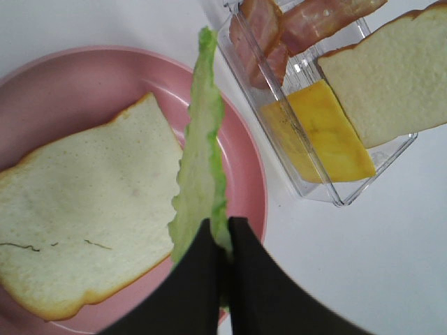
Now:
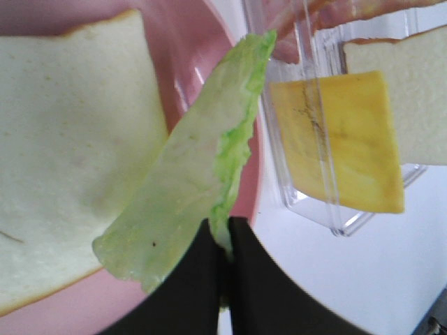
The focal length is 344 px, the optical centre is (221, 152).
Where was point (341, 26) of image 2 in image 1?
[314, 46]
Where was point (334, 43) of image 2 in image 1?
[310, 61]
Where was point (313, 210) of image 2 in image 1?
[320, 194]
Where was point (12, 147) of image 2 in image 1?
[96, 192]
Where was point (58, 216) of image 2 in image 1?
[130, 229]
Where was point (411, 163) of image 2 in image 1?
[403, 136]
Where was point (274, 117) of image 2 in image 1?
[270, 131]
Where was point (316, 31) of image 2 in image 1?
[290, 59]
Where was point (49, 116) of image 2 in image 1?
[112, 169]
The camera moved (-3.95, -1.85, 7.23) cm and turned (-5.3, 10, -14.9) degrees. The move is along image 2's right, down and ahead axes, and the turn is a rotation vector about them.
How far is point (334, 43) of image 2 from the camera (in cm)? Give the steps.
Same point in image 1: (310, 61)
Lens distortion: small
Corrected for the turn = (310, 61) rotated by (5.3, -10, 14.9) degrees = (274, 49)
Disparity in x = 274 − 334 = -60 px
Pixels from centre = 274 − 221 = 53 px
Depth = (focal length × move right − pixels from centre × move ahead) ÷ disparity = (344 × (-3.95) − 53 × 7.23) ÷ (-60) = (-1358.8 − 383.19) ÷ (-60) = -1741.99 ÷ (-60) = 29.0 cm
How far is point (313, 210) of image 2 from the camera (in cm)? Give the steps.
Same point in image 1: (320, 194)
Lens distortion: small
Corrected for the turn = (320, 194) rotated by (5.3, -10, 14.9) degrees = (248, 177)
Disparity in x = 248 − 313 = -65 px
Pixels from centre = 248 − 221 = 27 px
Depth = (focal length × move right − pixels from centre × move ahead) ÷ disparity = (344 × (-3.95) − 27 × 7.23) ÷ (-65) = (-1358.8 − 195.21) ÷ (-65) = -1554.01 ÷ (-65) = 23.9 cm
